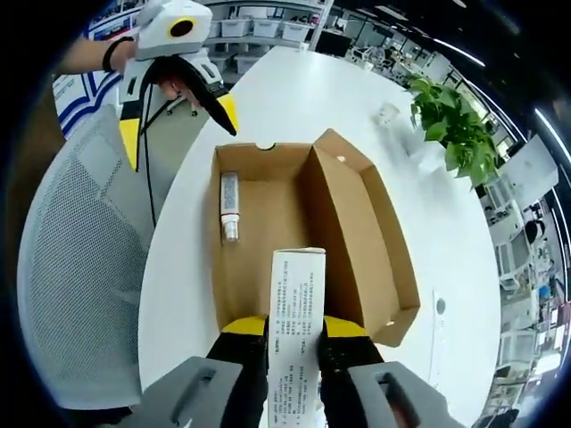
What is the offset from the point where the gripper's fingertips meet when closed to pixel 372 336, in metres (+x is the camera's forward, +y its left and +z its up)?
(0.058, -0.081, -0.072)

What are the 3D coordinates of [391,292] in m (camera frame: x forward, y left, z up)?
(0.268, -0.157, -0.103)

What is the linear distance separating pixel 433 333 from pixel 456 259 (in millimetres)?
238

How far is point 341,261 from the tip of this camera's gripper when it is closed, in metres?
0.113

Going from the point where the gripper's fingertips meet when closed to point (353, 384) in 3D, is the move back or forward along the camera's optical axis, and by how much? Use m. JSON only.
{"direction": "back", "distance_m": 0.082}

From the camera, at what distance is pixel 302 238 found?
0.994 feet

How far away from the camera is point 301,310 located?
3.46 inches

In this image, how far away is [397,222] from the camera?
0.307 meters

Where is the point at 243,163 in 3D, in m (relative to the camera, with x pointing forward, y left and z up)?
(0.280, 0.082, 0.105)

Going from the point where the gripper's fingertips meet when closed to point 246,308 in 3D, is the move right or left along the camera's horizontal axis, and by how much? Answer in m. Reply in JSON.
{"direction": "left", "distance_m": 0.078}

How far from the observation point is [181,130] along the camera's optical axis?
4.322ft

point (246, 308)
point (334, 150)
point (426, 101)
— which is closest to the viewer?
point (246, 308)

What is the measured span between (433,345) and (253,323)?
432 millimetres

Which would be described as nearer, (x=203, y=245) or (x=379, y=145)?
(x=203, y=245)

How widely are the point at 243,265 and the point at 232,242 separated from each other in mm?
39

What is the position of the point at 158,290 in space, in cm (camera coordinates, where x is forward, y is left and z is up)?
(21.8, 20.5, -9.1)

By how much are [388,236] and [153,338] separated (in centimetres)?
43.1

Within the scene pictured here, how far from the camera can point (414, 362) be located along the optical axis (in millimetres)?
254

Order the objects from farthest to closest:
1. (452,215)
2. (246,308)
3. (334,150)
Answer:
(452,215), (334,150), (246,308)

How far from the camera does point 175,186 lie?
0.290m

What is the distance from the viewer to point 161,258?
0.238 meters

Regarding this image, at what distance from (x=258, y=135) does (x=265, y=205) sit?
0.188 metres

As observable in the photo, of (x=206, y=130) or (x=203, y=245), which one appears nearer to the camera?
(x=203, y=245)

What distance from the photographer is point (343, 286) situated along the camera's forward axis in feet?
0.742

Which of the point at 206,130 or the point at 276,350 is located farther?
the point at 206,130

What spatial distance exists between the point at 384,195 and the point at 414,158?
12.53 inches

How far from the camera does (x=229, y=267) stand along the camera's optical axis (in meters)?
0.258
